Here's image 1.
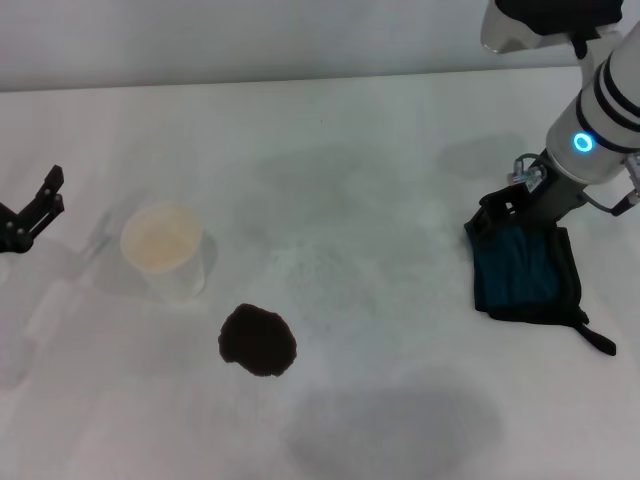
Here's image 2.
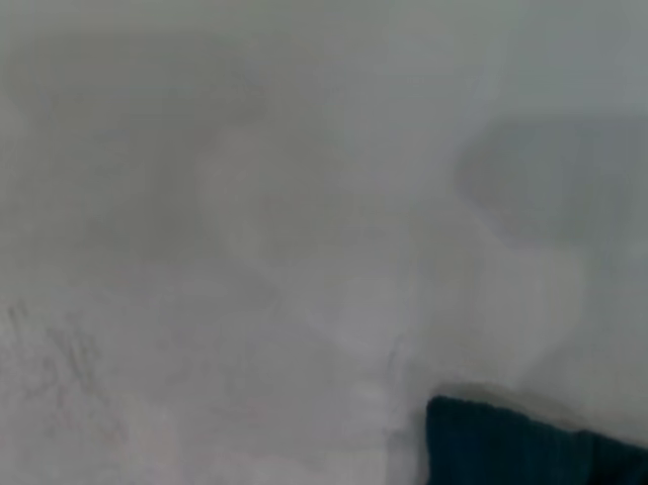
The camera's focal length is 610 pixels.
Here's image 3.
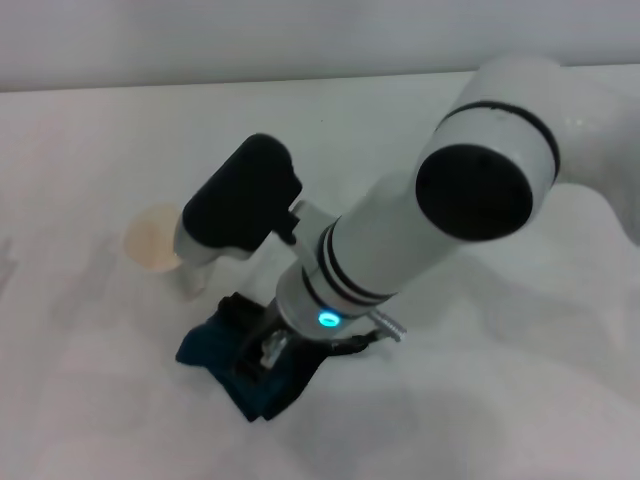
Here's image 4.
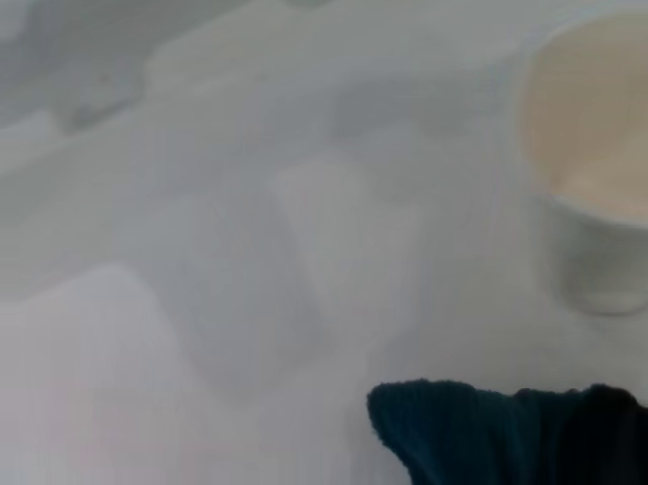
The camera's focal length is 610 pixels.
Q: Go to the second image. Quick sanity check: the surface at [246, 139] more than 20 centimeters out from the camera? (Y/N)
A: Y
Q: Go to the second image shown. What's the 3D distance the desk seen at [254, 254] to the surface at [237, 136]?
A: 5.3 centimeters
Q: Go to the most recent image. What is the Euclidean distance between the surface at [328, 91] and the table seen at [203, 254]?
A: 8.9 centimeters
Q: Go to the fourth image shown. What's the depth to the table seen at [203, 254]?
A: 24.1 centimeters
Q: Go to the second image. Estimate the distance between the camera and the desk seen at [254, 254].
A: 27.3 centimeters
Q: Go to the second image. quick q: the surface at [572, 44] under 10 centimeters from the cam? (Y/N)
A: N
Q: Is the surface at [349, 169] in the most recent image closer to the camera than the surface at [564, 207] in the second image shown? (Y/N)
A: Y
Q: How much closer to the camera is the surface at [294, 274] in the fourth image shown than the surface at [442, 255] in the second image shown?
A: 4.7 centimeters
